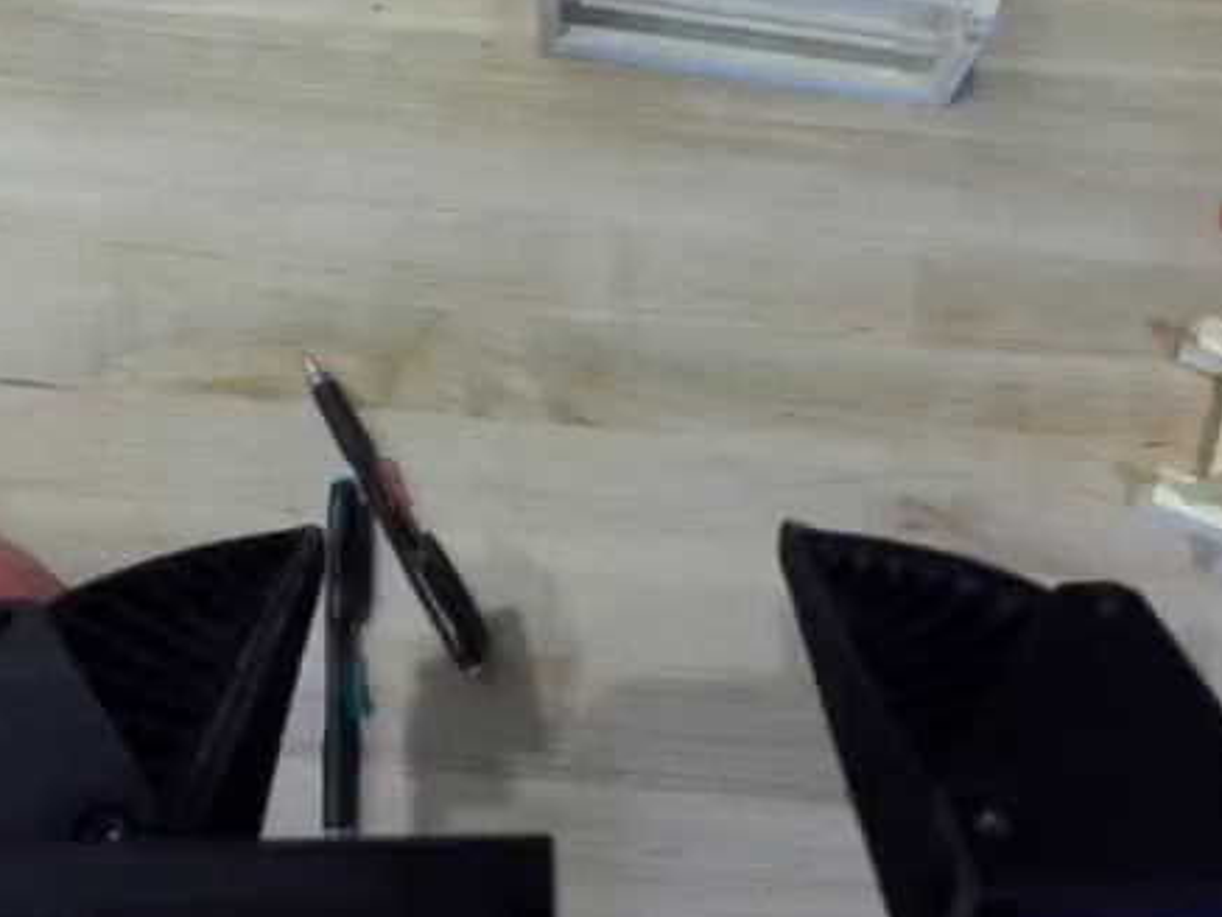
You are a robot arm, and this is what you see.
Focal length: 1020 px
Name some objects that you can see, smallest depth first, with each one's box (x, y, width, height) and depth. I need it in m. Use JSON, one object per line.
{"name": "black pen", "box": [305, 355, 184, 319], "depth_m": 0.379}
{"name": "black pen", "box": [322, 478, 50, 361], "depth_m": 0.385}

